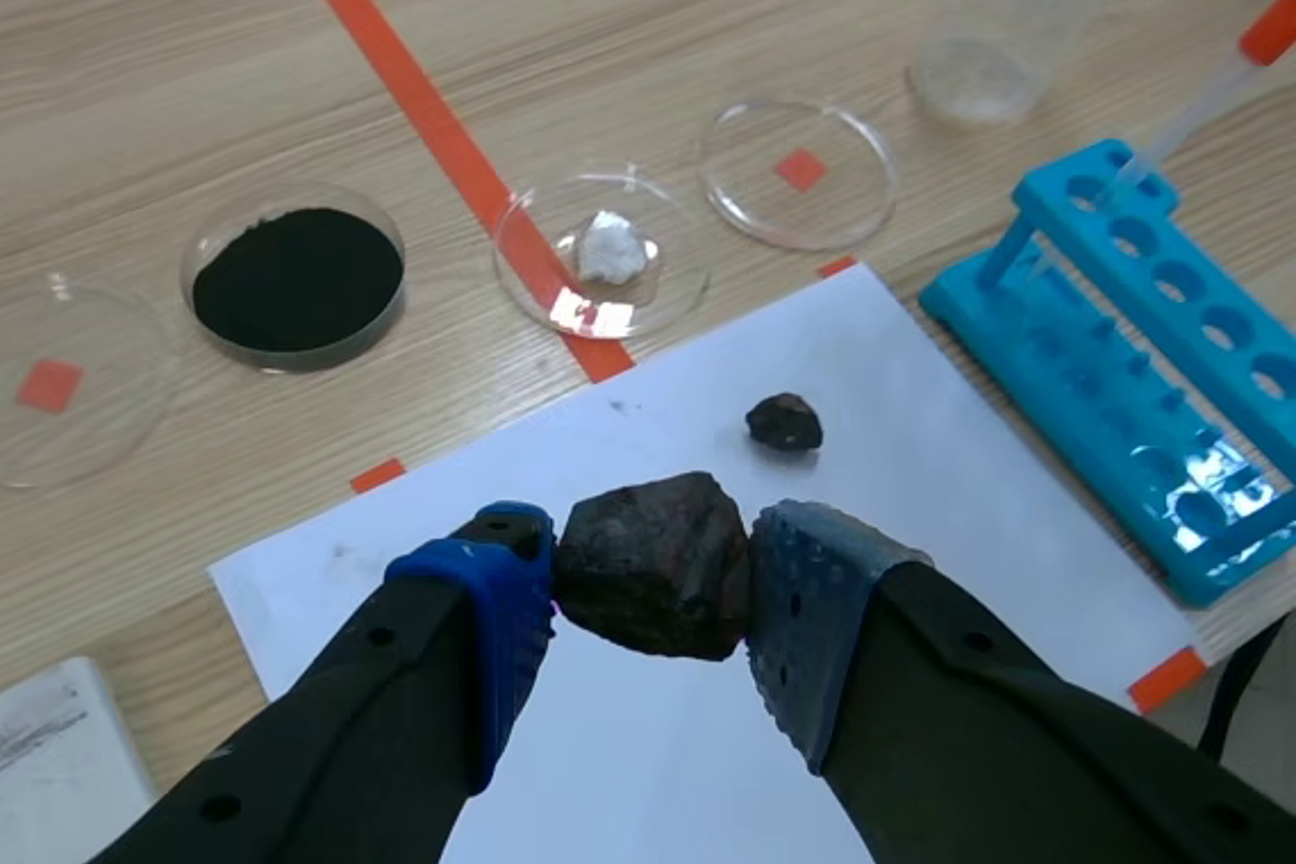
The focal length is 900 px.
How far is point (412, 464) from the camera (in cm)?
33.3
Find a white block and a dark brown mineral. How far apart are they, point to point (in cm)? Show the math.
White block: at (19, 765), depth ~ 26.4 cm
Dark brown mineral: at (651, 560), depth ~ 13.3 cm
Offset in the image plane ~ 18.8 cm
Depth offset = 26.4 - 13.3 = 13.1 cm
Total distance = sqrt(offset in the image plane**2 + depth offset**2) = sqrt(18.8**2 + 13.1**2) = 22.9 cm
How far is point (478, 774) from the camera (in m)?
0.127
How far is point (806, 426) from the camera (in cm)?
33.1
